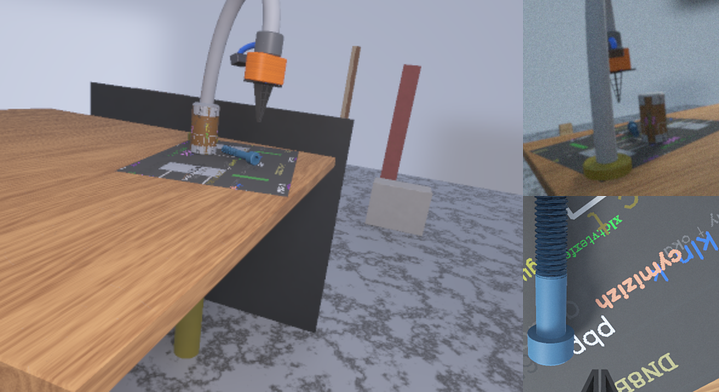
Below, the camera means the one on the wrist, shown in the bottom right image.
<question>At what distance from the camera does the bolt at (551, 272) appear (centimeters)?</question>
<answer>It's 20.7 centimeters away.</answer>
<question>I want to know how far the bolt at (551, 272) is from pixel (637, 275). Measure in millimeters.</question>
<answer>About 58 millimeters apart.</answer>
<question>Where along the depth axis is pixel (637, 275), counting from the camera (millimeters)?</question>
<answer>Around 232 millimeters.</answer>
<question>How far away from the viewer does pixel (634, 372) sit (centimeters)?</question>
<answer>Pixel (634, 372) sits about 26.0 centimeters away.</answer>
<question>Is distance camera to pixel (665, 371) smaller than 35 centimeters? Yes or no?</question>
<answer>yes</answer>
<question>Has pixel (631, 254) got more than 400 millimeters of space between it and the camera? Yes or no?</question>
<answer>no</answer>
